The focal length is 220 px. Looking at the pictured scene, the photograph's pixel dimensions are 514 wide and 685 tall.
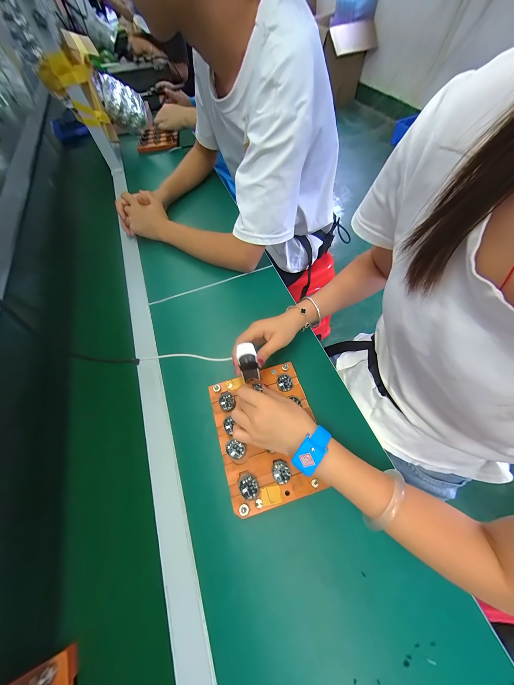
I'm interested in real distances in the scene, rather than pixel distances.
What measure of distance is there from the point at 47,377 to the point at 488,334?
1467mm

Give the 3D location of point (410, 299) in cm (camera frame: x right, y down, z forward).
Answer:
(14.9, -4.2, 21.6)

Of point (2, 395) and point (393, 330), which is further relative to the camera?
point (2, 395)

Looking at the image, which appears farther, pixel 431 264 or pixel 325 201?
pixel 325 201

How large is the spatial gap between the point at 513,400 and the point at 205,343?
41.2cm

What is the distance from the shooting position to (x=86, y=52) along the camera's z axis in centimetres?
60.1

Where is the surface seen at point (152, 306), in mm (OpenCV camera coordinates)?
(-227, -77, 482)

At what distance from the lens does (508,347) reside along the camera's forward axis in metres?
0.161

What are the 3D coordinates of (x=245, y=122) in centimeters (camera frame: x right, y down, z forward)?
(-2.1, -41.8, 42.4)

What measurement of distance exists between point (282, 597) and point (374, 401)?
0.281 metres

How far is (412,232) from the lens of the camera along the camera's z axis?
204 millimetres

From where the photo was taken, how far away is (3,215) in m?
0.909

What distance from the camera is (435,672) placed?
0.232 metres

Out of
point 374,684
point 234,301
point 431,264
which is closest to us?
point 431,264

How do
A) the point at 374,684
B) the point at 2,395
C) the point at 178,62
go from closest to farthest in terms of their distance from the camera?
the point at 374,684 → the point at 2,395 → the point at 178,62

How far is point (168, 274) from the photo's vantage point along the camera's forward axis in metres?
0.522

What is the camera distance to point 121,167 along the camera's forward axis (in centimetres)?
79.6

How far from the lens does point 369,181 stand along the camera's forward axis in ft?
7.326

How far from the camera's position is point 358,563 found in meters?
0.276

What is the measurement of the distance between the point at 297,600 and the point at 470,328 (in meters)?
0.348

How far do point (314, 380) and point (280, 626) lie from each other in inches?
11.80

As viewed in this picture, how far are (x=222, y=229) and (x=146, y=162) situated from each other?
41.0cm
